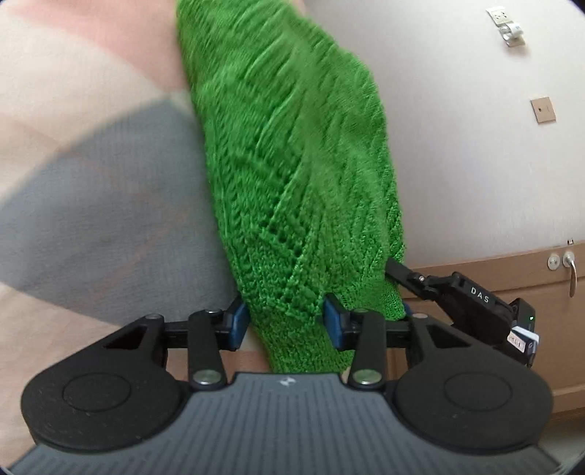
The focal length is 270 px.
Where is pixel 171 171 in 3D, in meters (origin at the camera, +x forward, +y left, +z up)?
(0.127, 0.059, 0.031)

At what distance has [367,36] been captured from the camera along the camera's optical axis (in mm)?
954

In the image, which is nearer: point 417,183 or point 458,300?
point 458,300

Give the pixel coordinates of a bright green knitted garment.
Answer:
[292, 154]

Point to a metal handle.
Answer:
(573,279)

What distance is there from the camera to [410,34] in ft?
2.716

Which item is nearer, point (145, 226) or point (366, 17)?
point (145, 226)

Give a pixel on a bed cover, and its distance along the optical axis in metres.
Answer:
(109,204), 0.102 metres

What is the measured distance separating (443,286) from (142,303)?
228 mm

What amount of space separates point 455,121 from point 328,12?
822mm

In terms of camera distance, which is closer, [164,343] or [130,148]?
[164,343]

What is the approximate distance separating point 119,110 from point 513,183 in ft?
3.718

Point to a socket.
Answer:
[506, 26]

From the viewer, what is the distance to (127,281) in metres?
0.106

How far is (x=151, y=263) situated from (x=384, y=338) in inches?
4.09

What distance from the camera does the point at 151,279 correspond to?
115 millimetres

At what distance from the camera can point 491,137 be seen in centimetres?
76.2

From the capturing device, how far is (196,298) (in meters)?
0.132

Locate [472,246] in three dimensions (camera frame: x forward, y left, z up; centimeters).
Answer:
(91.6, -74.3, -5.7)

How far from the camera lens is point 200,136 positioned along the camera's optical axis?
14.1 cm

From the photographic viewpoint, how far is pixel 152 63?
0.387 ft
